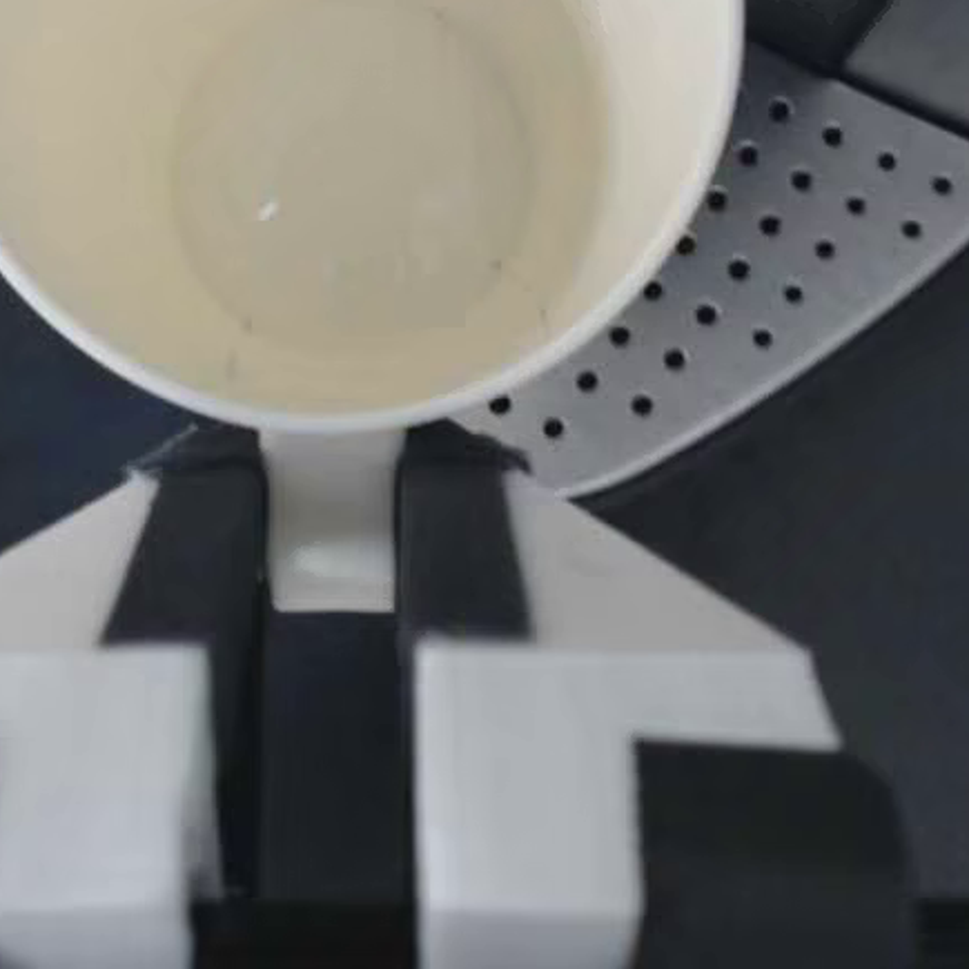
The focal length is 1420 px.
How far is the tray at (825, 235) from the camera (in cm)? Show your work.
Physical span ≈ 7.6 cm
Opposite edges: (591, 492), (895, 110)
Apparent span = √((895 − 591)² + (492 − 110)²) = 488 px
Depth = focal length × physical span ÷ apparent span = 1420 × 7.6 ÷ 488 = 22.1 cm
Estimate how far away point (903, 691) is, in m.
0.247
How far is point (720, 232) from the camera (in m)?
0.222
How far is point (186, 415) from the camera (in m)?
0.263
